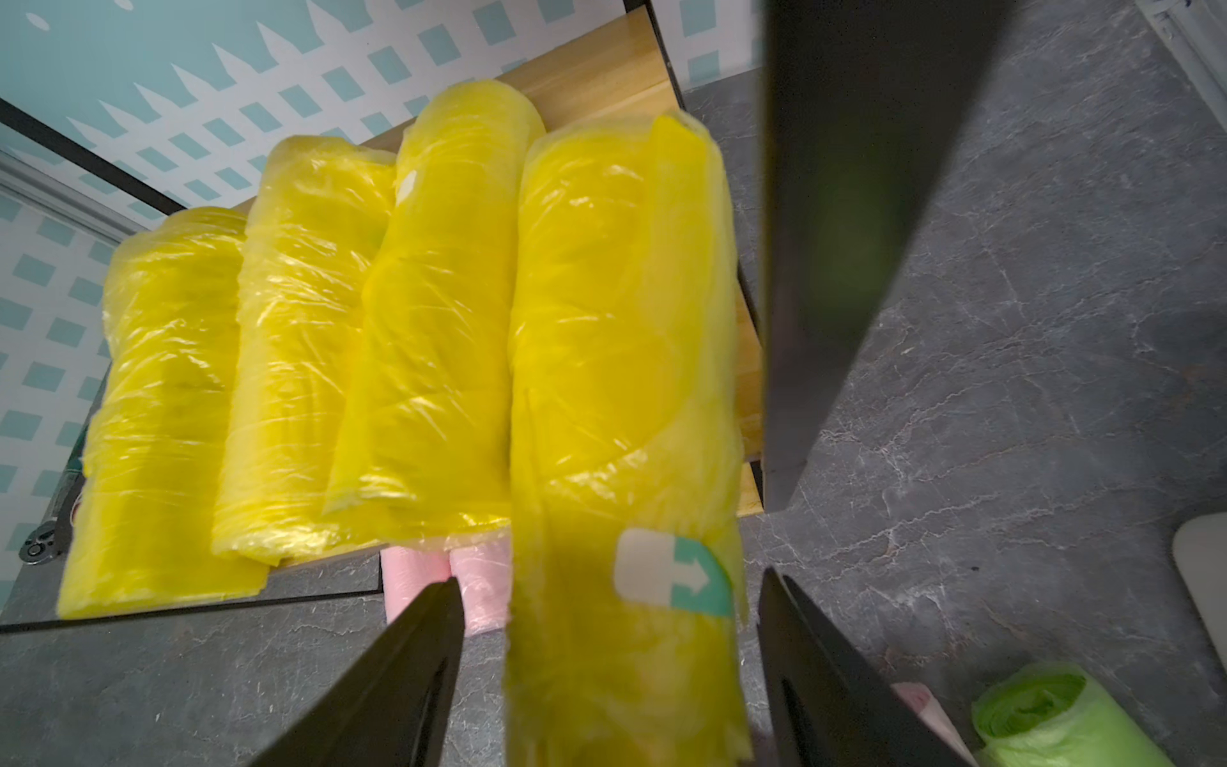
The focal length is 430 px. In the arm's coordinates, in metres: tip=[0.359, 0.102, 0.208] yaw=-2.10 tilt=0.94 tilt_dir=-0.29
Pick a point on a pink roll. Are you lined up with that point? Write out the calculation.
Pink roll: pixel (411, 568)
Going straight down, the gripper lands at: (606, 616)
Error right in the image ~ -0.176 m
Error up in the image ~ 0.014 m
Image right, in the arm's axes = (cos(yaw), sin(yaw)) = (cos(-2.10), sin(-2.10)) = (-0.505, -0.863)
Image up, in the arm's axes = (-sin(yaw), cos(yaw)) = (0.863, -0.505)
Move = error right * image right + error up * image up = -0.176 * (-0.505, -0.863) + 0.014 * (0.863, -0.505) = (0.101, 0.145) m
Goal = tip + move = (0.359, 0.102) + (0.101, 0.145) = (0.460, 0.247) m
Distance to move = sqrt(0.101**2 + 0.145**2) = 0.177 m
Lined up (within 0.02 m)? 0.177 >= 0.02, so no
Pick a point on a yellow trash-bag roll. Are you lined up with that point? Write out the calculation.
Yellow trash-bag roll: pixel (142, 563)
Going straight down, the gripper lands at: (606, 616)
Error right in the image ~ -0.139 m
Error up in the image ~ 0.009 m
Image right, in the arm's axes = (cos(yaw), sin(yaw)) = (cos(-2.10), sin(-2.10)) = (-0.505, -0.863)
Image up, in the arm's axes = (-sin(yaw), cos(yaw)) = (0.863, -0.505)
Move = error right * image right + error up * image up = -0.139 * (-0.505, -0.863) + 0.009 * (0.863, -0.505) = (0.078, 0.115) m
Goal = tip + move = (0.359, 0.102) + (0.078, 0.115) = (0.437, 0.217) m
Distance to move = sqrt(0.078**2 + 0.115**2) = 0.139 m
Lined up (within 0.02 m)? 0.139 >= 0.02, so no
